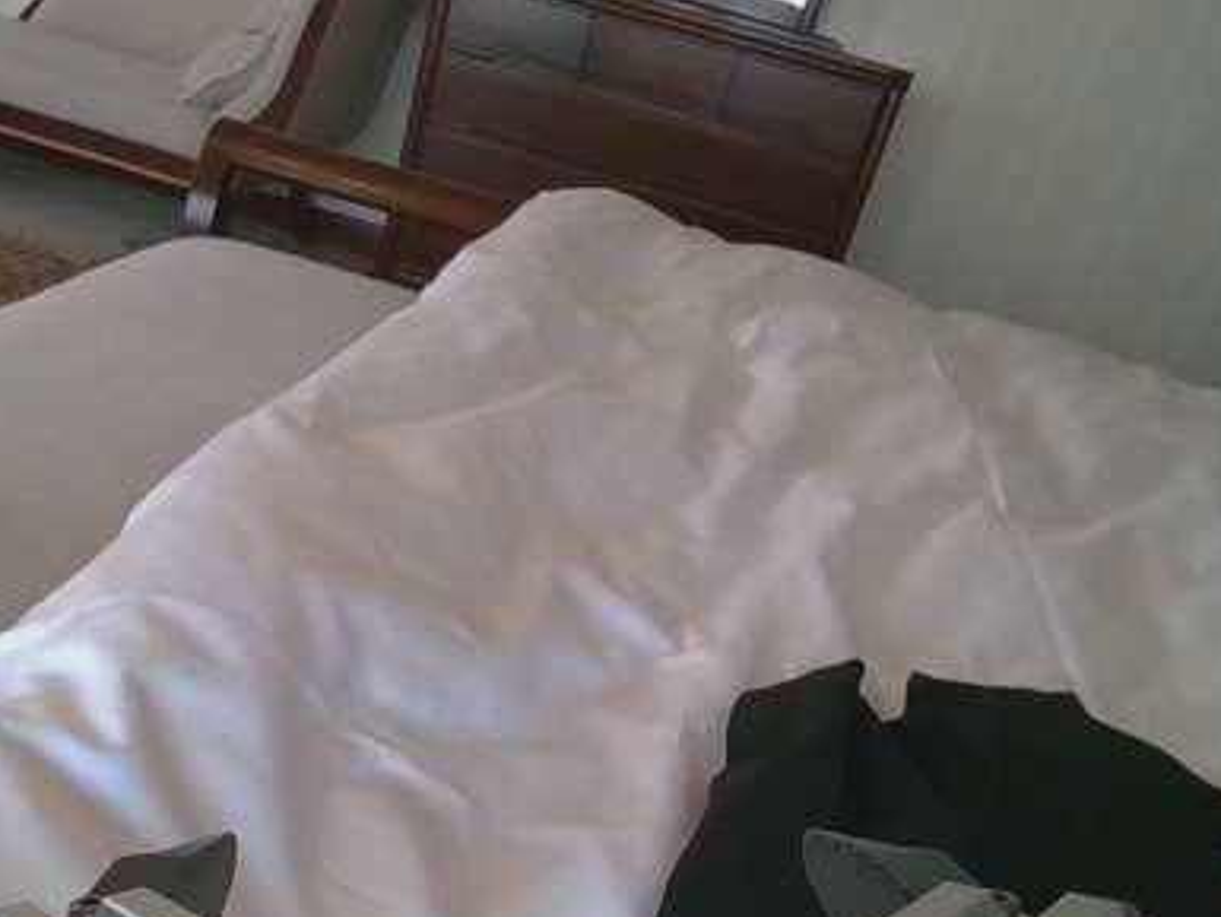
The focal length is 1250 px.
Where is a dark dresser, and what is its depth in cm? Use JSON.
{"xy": [737, 125], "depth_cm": 298.5}
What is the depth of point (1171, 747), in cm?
62.3
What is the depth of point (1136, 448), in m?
1.15
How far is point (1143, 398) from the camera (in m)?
1.38
